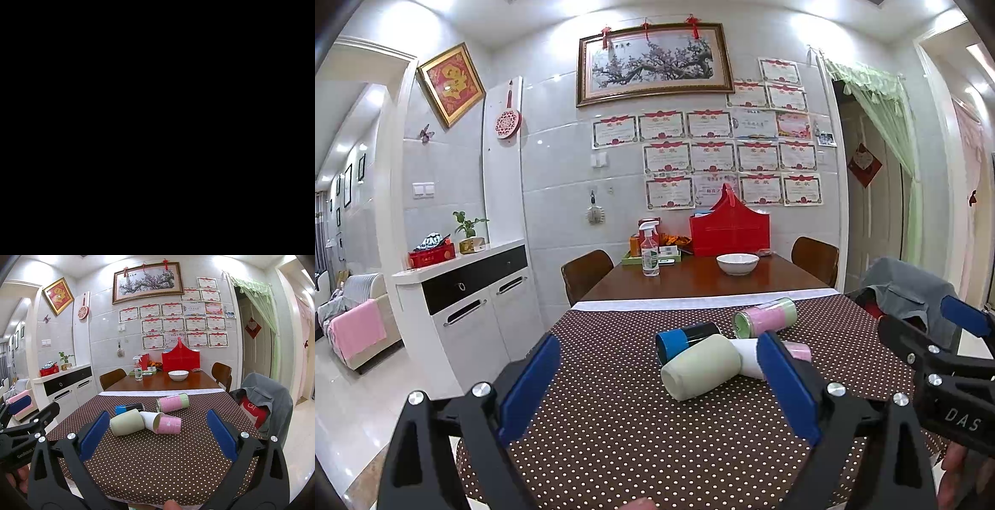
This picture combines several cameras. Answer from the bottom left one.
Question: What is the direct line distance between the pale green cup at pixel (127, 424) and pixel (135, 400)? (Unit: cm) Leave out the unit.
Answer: 30

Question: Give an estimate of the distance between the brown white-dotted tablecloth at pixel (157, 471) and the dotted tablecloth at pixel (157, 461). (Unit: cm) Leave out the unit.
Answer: 3

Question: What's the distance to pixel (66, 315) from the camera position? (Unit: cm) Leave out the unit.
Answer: 133

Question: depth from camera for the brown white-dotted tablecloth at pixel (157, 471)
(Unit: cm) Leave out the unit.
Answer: 23

